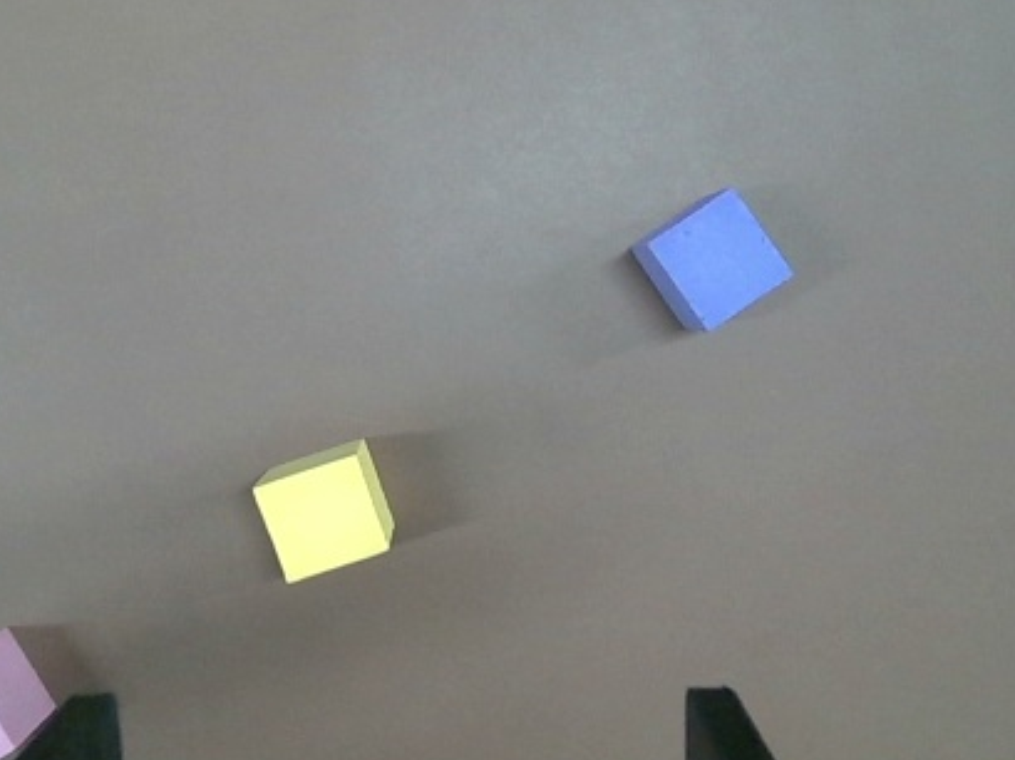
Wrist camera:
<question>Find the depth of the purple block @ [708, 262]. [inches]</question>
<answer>21.2 inches.</answer>
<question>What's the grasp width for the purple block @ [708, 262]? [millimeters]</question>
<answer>65 millimeters.</answer>
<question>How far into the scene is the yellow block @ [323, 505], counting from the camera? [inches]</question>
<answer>21.6 inches.</answer>
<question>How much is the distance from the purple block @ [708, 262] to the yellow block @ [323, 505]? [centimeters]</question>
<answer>25.7 centimeters.</answer>
